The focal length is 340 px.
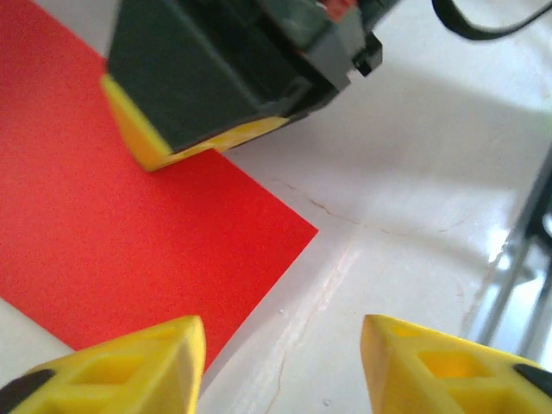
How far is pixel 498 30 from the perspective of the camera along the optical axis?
0.254 meters

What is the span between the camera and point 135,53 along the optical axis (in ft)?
0.333

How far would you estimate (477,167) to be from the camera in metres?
0.238

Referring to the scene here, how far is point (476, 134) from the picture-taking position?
9.65 inches

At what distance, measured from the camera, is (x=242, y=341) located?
0.528 ft

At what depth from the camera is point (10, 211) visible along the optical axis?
13.9 centimetres

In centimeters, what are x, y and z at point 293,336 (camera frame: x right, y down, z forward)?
(0.9, 6.5, 16.9)

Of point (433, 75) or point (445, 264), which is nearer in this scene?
point (445, 264)

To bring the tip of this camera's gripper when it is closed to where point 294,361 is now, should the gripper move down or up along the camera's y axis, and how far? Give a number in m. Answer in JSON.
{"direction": "down", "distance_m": 0.042}

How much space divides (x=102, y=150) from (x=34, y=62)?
0.050 m

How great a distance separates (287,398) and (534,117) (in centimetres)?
28.3

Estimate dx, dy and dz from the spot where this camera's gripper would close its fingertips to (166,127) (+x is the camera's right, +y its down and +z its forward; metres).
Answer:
(-0.035, -0.059, 0.010)

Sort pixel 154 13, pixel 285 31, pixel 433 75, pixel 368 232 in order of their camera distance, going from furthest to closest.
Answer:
pixel 433 75 > pixel 368 232 > pixel 154 13 > pixel 285 31

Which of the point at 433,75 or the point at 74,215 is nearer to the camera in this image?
the point at 74,215

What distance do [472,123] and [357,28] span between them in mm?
206

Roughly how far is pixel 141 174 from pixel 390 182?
14.3 cm

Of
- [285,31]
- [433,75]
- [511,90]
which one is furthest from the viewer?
[511,90]

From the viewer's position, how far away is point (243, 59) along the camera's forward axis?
9.7 cm

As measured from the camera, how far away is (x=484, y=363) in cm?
6.4

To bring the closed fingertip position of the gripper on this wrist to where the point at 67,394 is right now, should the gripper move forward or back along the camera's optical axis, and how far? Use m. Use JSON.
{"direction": "back", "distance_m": 0.035}

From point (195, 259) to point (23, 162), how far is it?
0.276 ft

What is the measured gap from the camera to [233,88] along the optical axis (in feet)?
0.304

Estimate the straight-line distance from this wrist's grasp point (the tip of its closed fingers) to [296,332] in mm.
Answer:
82

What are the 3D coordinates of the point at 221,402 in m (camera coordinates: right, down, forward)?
(-0.025, 0.088, 0.152)

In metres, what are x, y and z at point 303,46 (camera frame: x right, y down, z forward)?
(0.006, -0.034, 0.072)

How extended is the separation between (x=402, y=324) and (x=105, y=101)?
0.156 metres
